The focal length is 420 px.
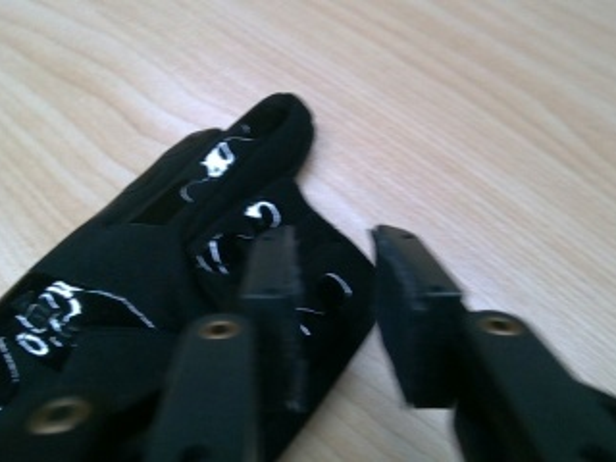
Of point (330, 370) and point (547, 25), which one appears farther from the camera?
point (547, 25)

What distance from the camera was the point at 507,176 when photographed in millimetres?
165

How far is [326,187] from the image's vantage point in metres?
0.158

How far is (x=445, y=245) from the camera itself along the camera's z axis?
0.150m

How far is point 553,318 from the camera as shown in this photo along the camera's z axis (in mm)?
139

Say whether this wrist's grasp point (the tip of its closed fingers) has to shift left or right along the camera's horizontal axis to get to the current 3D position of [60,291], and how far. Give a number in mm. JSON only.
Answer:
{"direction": "left", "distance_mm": 66}

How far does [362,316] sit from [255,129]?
74mm

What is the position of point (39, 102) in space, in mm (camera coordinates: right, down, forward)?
(-112, -53, 170)

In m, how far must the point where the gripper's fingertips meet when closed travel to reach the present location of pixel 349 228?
0.040

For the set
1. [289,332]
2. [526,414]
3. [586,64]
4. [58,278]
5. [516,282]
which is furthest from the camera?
[586,64]

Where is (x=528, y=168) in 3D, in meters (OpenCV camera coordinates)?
(0.087, -0.025, 0.167)

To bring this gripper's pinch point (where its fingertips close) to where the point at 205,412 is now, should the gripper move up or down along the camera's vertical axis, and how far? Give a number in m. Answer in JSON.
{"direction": "down", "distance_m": 0.017}

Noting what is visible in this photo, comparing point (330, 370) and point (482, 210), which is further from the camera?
point (482, 210)

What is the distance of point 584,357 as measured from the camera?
13.4 centimetres

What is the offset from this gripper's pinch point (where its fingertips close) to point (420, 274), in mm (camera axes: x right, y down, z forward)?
(15, 2, -35)

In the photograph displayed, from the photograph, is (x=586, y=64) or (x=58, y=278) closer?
(x=58, y=278)

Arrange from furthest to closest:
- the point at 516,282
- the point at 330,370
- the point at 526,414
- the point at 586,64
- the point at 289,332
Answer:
the point at 586,64 > the point at 516,282 > the point at 330,370 > the point at 289,332 > the point at 526,414

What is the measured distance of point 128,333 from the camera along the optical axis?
0.096m

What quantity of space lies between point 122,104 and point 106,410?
0.148m

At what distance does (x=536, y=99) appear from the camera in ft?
0.603

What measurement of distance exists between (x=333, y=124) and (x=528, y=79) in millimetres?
93

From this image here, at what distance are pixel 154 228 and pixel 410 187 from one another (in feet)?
0.306

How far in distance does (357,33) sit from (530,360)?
0.177 metres

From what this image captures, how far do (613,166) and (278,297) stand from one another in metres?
0.164

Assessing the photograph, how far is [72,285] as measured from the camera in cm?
9.6

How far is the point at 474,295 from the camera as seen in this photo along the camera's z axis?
142mm

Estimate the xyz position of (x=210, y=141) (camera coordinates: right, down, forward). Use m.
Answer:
(-0.034, -0.032, 0.147)
